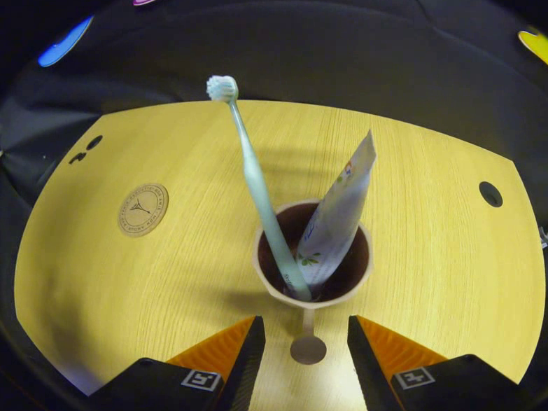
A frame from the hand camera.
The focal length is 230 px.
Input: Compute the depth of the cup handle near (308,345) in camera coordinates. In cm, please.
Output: 10.8 cm
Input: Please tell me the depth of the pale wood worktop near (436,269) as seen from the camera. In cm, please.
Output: 20.7 cm
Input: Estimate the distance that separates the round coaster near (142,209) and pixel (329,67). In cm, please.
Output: 36.5 cm
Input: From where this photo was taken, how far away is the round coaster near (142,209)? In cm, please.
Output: 29.3 cm
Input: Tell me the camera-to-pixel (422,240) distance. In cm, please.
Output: 23.1 cm
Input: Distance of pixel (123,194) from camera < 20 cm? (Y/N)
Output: N
